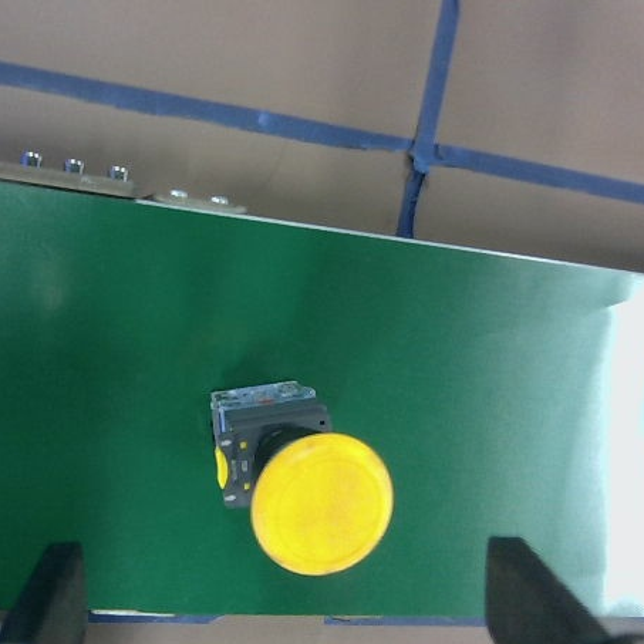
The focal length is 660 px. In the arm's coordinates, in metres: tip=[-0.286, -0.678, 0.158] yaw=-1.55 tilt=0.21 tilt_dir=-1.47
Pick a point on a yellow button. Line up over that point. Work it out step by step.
Yellow button: at (320, 511)
Going straight down, the gripper lands at: (228, 474)
Error right in the picture ≈ 0.021 m
Error up in the picture ≈ -0.002 m
Picture right, in the arm's axes = (cos(yaw), sin(yaw)) = (cos(-1.55), sin(-1.55)) = (0.021, -1.000)
Picture up, in the arm's axes = (-sin(yaw), cos(yaw)) = (1.000, 0.021)
Move = error right × picture right + error up × picture up = 0.021 × (0.021, -1.000) + (-0.002) × (1.000, 0.021) = (-0.002, -0.021) m
Target = tip + move = (-0.286, -0.678) + (-0.002, -0.021) = (-0.288, -0.699) m
Length of the move = √((-0.002)² + (-0.021)²) = 0.021 m
Lined up already (within 0.02 m)? 0.021 ≥ 0.02, so no
